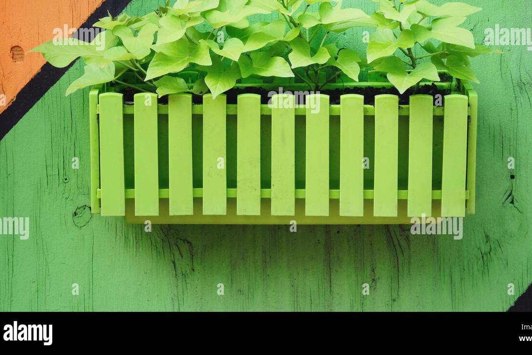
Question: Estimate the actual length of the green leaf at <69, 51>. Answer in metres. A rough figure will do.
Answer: 0.10 meters or so.

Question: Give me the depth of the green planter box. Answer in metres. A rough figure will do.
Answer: 1.05 meters from the camera.

